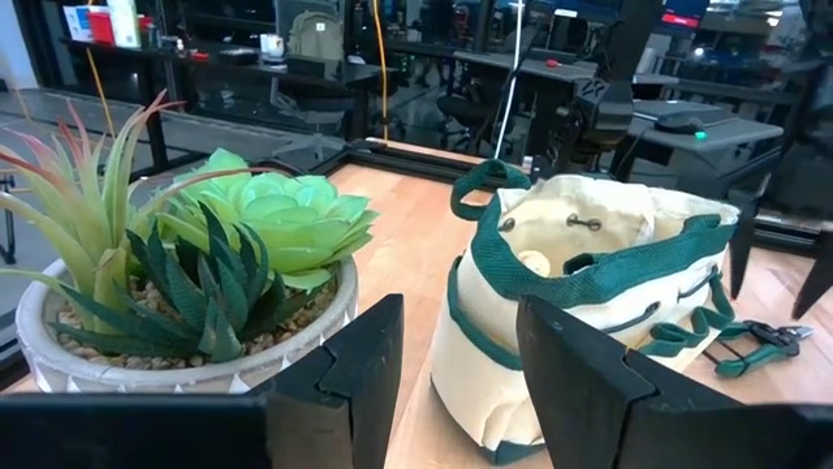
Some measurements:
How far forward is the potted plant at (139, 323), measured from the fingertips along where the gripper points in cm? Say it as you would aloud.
Three centimetres.

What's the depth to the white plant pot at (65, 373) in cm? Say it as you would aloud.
Fourteen centimetres.

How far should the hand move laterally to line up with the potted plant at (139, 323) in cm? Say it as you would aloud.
Left: eleven centimetres.

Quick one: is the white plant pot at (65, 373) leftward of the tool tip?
Yes.

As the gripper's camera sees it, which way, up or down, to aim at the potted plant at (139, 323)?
Down.

